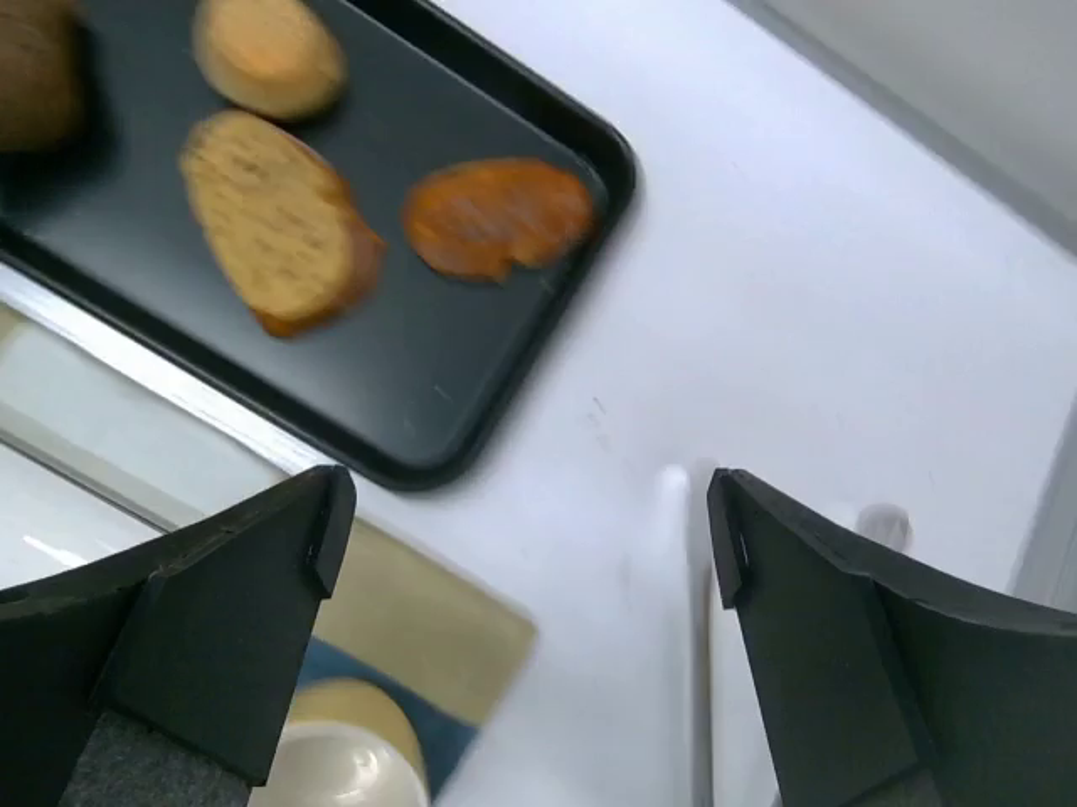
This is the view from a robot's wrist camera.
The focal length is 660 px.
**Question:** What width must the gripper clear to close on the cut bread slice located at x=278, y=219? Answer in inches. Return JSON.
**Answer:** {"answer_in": 2.9}

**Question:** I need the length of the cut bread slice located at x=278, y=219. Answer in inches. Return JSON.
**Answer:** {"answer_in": 4.6}

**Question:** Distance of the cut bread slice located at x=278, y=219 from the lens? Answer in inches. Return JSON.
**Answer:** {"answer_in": 13.0}

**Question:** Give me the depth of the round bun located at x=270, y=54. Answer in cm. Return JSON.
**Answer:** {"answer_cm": 32.9}

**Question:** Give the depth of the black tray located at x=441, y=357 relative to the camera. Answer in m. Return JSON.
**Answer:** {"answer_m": 0.359}

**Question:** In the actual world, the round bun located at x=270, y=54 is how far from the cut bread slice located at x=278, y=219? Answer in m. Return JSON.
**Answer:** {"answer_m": 0.083}

